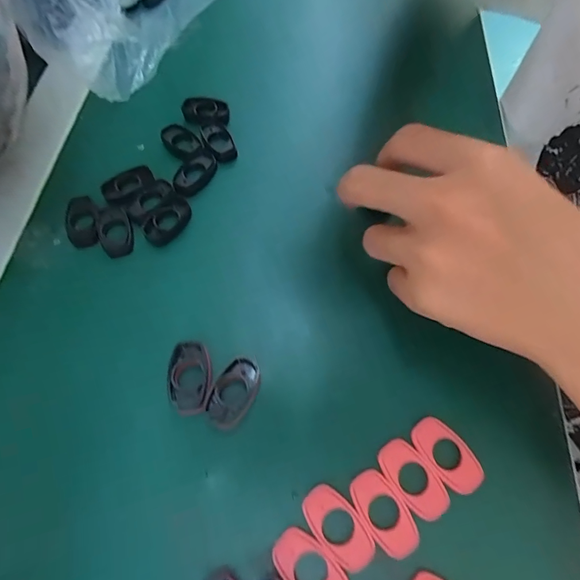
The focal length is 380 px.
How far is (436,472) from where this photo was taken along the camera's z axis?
0.164m

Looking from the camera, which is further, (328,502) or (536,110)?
(536,110)

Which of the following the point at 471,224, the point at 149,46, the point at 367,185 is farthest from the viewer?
the point at 149,46

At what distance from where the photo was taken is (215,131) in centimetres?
25.1

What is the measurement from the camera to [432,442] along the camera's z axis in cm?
16.9

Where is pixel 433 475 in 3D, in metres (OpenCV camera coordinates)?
(0.062, 0.080, 0.164)

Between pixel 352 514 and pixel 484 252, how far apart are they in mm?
118

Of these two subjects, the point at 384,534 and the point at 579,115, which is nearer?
the point at 384,534

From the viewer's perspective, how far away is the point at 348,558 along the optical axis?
15.1 cm

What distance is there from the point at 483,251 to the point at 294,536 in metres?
0.136

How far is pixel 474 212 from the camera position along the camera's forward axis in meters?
0.141

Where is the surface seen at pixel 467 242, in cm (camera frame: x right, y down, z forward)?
(6.6, -1.8, 14.2)

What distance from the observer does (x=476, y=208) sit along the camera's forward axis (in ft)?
0.461

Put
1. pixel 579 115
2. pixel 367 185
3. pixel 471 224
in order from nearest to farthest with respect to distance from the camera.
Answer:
pixel 471 224 → pixel 367 185 → pixel 579 115

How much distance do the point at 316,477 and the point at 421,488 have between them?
0.136m

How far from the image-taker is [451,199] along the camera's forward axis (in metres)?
0.145

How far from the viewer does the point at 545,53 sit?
23.4 cm

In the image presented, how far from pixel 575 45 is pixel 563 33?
1.1cm

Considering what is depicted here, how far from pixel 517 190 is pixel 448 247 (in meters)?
0.032

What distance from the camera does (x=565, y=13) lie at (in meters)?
0.216

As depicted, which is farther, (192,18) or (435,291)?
(192,18)

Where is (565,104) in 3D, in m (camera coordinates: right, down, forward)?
(0.173, -0.116, 0.238)

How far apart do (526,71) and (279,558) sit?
1.019 feet
